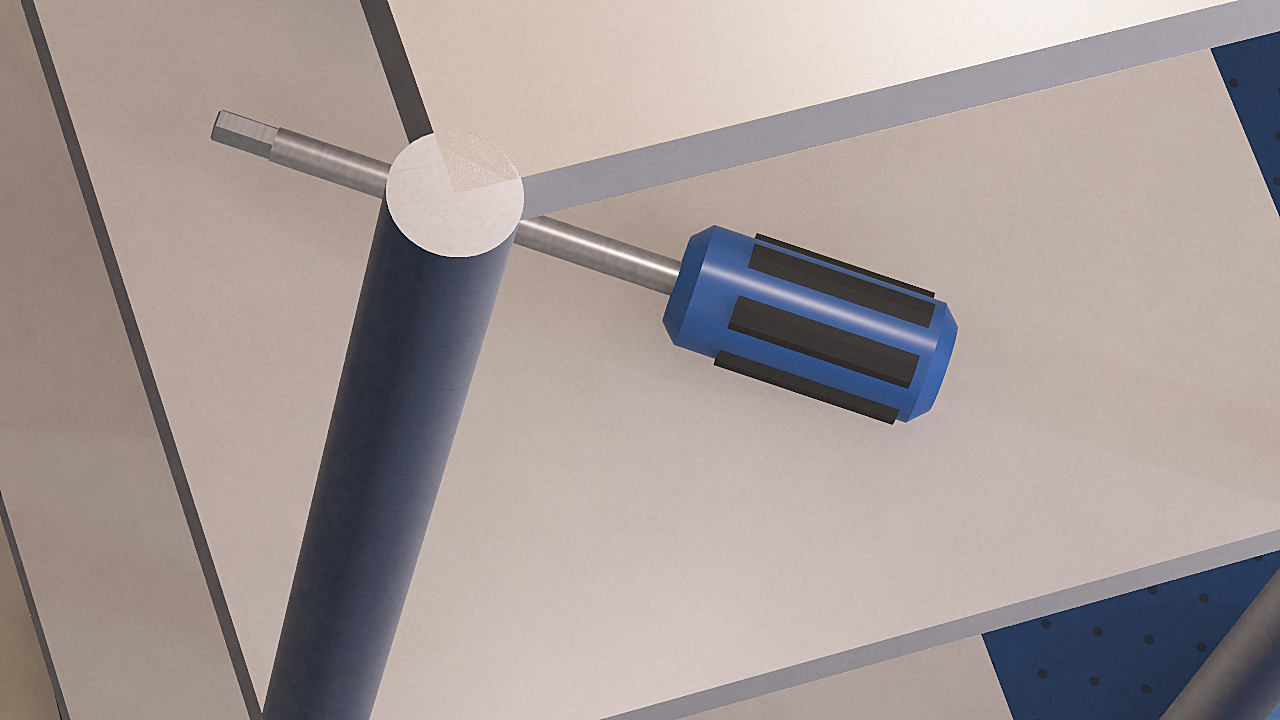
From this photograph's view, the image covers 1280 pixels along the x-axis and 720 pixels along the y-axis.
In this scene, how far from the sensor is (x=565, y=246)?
750mm

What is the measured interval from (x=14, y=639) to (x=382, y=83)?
1.507ft

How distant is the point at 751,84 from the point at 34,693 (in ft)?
2.295

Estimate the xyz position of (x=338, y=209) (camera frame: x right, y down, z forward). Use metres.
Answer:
(-0.049, -0.025, 0.761)

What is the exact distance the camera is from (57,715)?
119.4 centimetres

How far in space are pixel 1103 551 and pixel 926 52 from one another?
24.1cm

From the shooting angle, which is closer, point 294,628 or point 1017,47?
point 1017,47

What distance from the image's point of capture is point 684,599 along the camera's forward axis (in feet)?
2.441

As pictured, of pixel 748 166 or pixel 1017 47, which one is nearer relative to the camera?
pixel 1017 47

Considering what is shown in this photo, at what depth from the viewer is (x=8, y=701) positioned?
119.3 centimetres

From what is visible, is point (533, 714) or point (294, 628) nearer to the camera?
point (294, 628)

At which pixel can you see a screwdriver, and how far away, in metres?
[722, 294], 0.743 metres

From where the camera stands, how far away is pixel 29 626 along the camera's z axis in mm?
1202

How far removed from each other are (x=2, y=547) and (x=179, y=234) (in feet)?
1.533

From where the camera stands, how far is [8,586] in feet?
3.953

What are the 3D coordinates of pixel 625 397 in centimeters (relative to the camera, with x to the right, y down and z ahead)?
(-0.2, 0.6, 75.6)

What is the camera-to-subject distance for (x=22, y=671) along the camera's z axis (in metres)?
1.197

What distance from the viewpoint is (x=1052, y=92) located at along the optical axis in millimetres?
789
